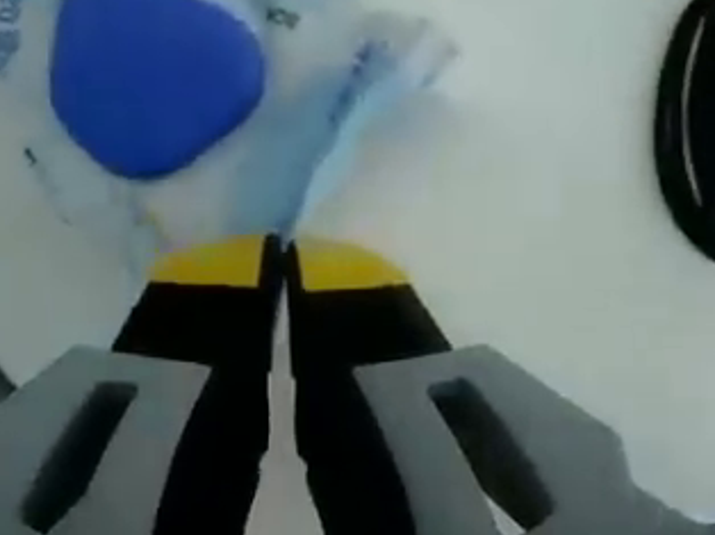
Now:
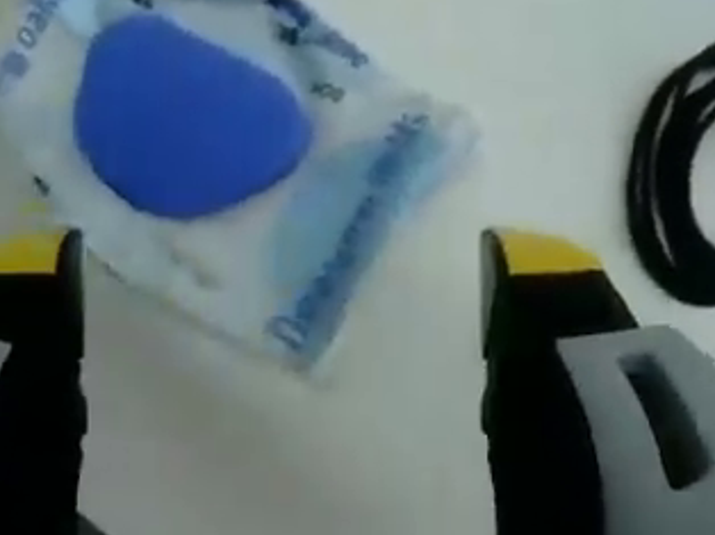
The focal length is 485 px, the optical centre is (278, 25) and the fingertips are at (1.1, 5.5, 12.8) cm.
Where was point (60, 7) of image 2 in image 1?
out of view
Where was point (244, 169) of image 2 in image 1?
[203, 117]
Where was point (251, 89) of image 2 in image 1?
[206, 28]
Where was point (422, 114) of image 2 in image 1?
[388, 37]
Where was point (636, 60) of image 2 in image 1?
out of view
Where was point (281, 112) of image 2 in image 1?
[236, 50]
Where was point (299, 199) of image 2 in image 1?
[256, 143]
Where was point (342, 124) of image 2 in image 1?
[299, 53]
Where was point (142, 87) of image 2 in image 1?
[107, 43]
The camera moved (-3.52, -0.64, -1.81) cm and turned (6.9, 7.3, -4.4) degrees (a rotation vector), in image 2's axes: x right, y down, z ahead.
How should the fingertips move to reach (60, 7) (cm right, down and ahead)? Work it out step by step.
In image 1: out of view, so can't triangulate
Depth ≈ 22.4 cm
Right of the camera ≈ -10.9 cm
Down from the camera ≈ -0.9 cm
From the fingertips = (right, down, depth) − fingertips = (-10.9, -0.9, 22.4) − (1.1, 5.5, 12.8) = (-12.0, -6.4, 9.6) cm
Between the fingers? no
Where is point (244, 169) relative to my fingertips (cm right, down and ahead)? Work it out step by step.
In image 1: (203, 117)
Lens distortion: small
Without the rotation = (203, 117) rotated by (-6.9, -7.3, 4.4) degrees = (125, 174)
Parallax in x = 125 − 244 = -119 px
Pixels from centre = 125 − 278 = -153 px
Depth = (focal length × move right − pixels from centre × move ahead) ÷ parallax = (485 × (-3.52) − (-153) × (-1.81)) ÷ (-119) = (-1707.2 − 276.93) ÷ (-119) = -1984.13 ÷ (-119) = 16.7 cm
Right of the camera = (x − centre x) × depth ÷ focal length = (244 − 278) × 16.7 ÷ 485 = -1.2 cm
Down from the camera = (y − centre y) × depth ÷ focal length = (169 − 25) × 16.7 ÷ 485 = 5.0 cm
From the fingertips = (right, down, depth) − fingertips = (-1.2, 5.0, 16.7) − (1.1, 5.5, 12.8) = (-2.3, -0.5, 3.9) cm
Between the fingers? no
